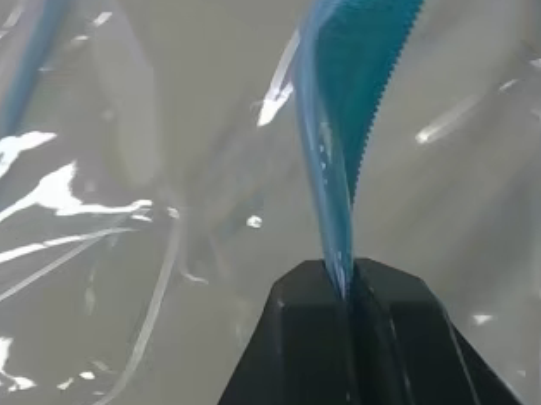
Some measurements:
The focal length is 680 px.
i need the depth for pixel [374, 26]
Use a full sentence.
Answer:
The range from the camera to pixel [374, 26] is 0.095m.
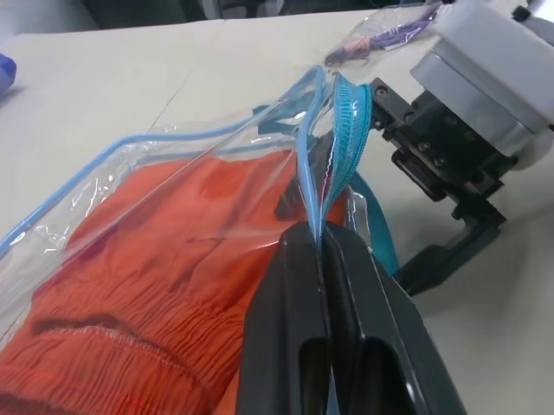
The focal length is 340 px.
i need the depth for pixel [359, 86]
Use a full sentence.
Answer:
The range from the camera to pixel [359, 86] is 0.114m.
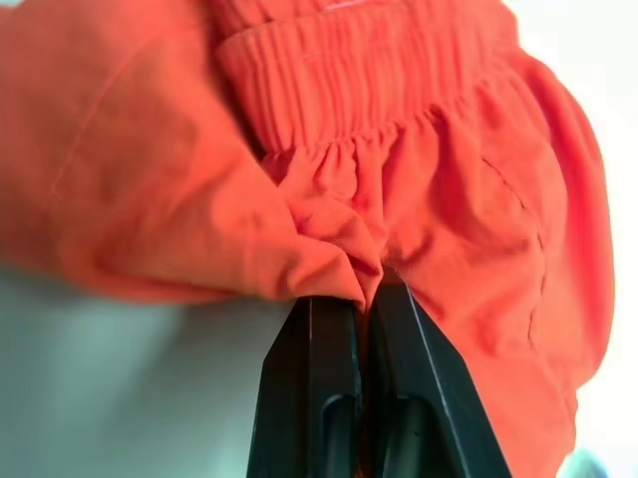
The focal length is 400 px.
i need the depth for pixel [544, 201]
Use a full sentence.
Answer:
The range from the camera to pixel [544, 201] is 0.112m.
